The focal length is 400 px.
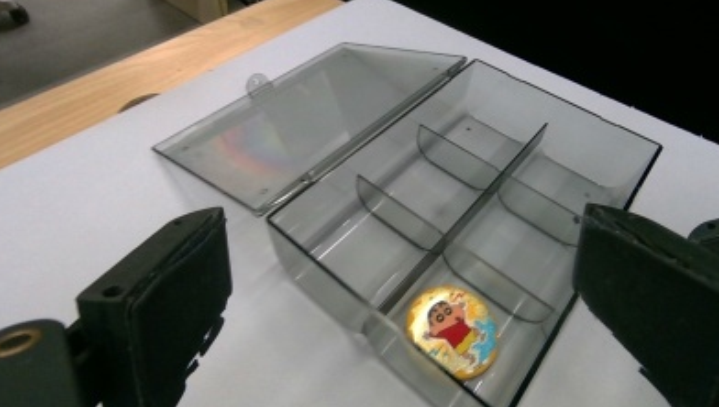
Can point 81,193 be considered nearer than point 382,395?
No

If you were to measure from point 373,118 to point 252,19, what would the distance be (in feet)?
0.71

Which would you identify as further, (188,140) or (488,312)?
(188,140)

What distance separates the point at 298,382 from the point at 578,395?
0.13 m

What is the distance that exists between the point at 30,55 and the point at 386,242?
64.62 inches

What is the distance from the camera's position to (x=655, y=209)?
0.24 metres

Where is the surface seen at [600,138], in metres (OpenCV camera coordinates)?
(0.145, -0.039, 0.237)

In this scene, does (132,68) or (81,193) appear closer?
(81,193)

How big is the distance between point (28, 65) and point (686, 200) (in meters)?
1.71

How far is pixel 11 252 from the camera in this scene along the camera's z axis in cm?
21.1

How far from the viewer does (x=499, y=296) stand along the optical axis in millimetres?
195

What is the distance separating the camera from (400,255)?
21.7cm

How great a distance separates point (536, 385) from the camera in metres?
0.18

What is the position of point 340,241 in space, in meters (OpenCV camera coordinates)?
(-0.011, 0.021, 0.220)

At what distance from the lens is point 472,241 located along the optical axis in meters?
0.23

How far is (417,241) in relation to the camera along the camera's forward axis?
21.6 cm

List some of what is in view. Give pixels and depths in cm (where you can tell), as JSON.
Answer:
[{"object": "badge", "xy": [450, 332], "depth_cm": 18.5}, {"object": "box", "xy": [521, 136]}]

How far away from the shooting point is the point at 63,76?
1251mm
